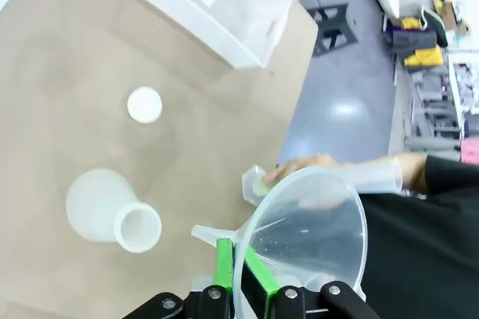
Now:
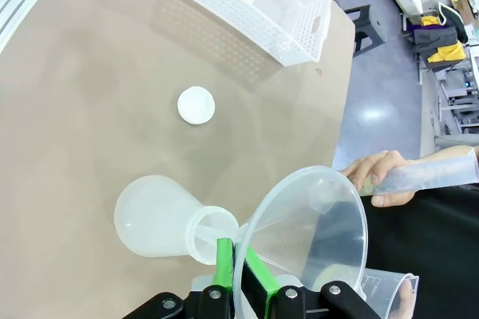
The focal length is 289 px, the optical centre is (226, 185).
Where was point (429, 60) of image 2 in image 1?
[406, 62]
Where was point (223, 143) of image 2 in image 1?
[168, 141]
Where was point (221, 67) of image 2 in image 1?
[172, 69]
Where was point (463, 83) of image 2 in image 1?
[439, 87]
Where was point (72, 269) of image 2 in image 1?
[29, 249]
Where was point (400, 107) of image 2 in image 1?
[371, 105]
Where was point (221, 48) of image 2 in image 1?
[174, 50]
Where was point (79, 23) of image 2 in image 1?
[43, 26]
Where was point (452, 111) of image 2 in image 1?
[425, 114]
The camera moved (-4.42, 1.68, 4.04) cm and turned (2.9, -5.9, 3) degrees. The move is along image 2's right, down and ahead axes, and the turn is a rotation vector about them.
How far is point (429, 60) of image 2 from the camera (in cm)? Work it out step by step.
Same point in image 1: (406, 62)
Lens distortion: too large to triangulate
Estimated depth ≈ 271.1 cm
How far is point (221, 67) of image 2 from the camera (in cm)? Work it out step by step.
Same point in image 1: (172, 69)
Lens distortion: too large to triangulate
Estimated depth ≈ 42.2 cm
